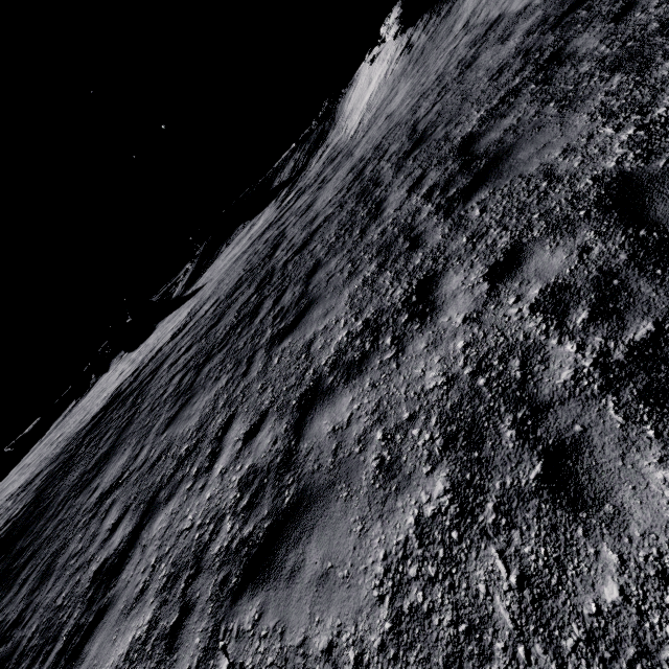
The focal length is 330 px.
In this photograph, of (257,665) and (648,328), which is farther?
(257,665)

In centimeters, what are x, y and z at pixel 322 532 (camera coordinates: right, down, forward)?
(-11, 183, 309)

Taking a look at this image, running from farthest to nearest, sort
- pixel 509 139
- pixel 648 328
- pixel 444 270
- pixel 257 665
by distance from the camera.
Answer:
pixel 509 139
pixel 444 270
pixel 257 665
pixel 648 328

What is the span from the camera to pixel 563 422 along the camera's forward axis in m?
2.30

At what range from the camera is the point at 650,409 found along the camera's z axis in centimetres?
203

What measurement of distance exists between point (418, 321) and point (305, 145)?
34.9m

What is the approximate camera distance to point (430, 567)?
230 cm

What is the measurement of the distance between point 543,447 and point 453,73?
480 inches

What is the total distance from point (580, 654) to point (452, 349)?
2.30 metres

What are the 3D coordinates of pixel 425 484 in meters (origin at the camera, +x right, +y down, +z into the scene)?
(0.74, 1.21, 2.70)

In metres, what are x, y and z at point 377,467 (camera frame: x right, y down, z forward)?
(0.41, 1.25, 3.13)

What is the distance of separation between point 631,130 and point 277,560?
5.92 metres

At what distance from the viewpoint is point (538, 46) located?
283 inches

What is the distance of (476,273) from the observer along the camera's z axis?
3957mm

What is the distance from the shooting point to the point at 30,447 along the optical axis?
159 ft

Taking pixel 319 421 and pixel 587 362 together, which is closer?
pixel 587 362

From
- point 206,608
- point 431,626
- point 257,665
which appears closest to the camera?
point 431,626

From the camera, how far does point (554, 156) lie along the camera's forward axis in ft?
14.4

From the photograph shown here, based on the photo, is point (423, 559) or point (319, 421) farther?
point (319, 421)

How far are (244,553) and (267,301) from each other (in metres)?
6.39

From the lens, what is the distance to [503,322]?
321cm

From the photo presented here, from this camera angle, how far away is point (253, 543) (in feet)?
11.9

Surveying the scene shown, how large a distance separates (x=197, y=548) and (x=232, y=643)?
4.94 feet
